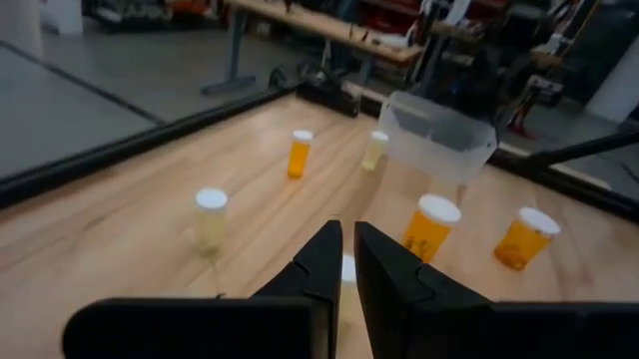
Pushing the white cap at 437,208 from its left side in the image, would it travel toward the middle or the edge of the photo?

the edge

Starting from the centre of the picture, which direction leads away from the white cap at 437,208, left or right?

left

